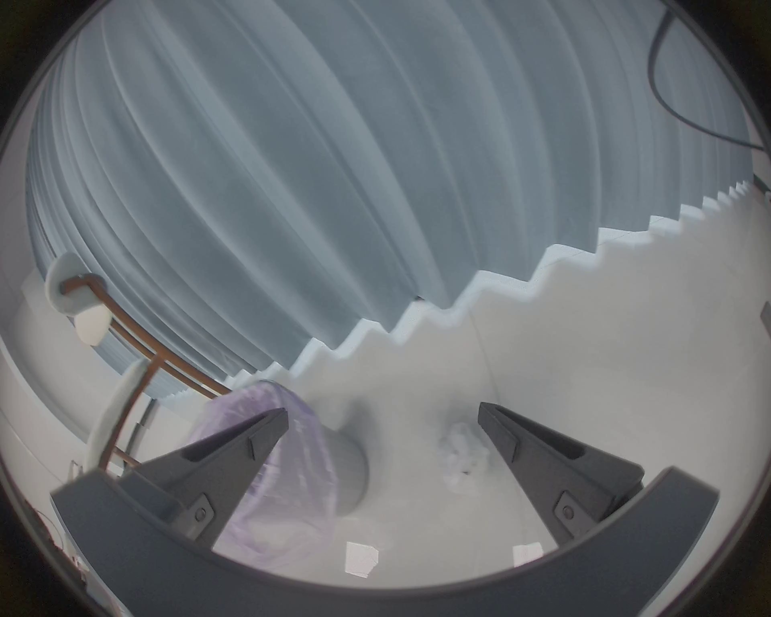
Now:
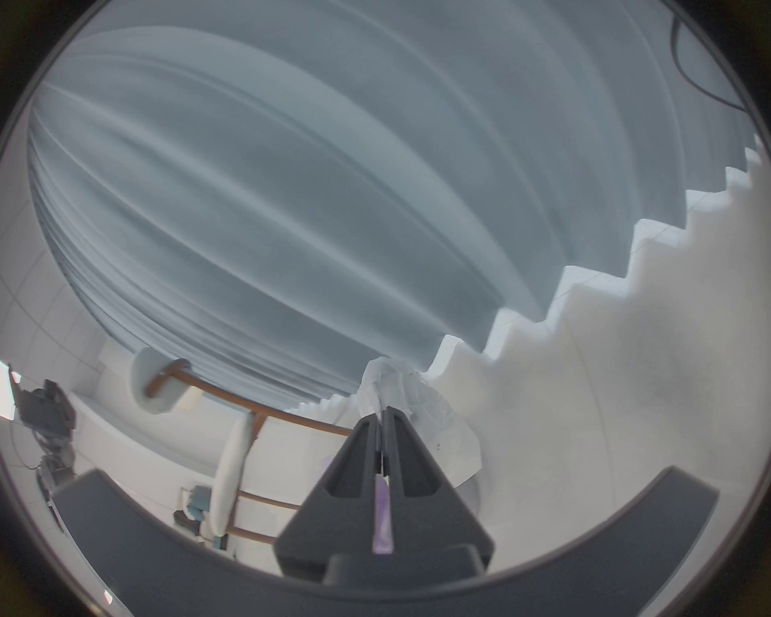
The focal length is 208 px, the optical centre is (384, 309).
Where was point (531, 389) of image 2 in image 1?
[432, 368]
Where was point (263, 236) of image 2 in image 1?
[223, 171]
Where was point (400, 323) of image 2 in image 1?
[321, 291]
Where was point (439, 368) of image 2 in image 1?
[348, 348]
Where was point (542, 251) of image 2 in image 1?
[456, 243]
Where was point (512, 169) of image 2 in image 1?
[441, 169]
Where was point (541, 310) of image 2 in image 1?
[449, 298]
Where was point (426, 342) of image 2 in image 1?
[342, 319]
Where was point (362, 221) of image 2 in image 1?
[310, 175]
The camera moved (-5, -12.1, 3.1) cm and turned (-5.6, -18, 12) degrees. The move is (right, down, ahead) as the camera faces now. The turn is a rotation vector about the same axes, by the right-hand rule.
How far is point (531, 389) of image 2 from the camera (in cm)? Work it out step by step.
Same point in image 1: (432, 368)
Lens distortion: too large to triangulate
Depth ≈ 37.7 cm
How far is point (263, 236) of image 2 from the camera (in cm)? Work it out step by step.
Same point in image 1: (223, 171)
Lens distortion: too large to triangulate
Depth ≈ 37.2 cm
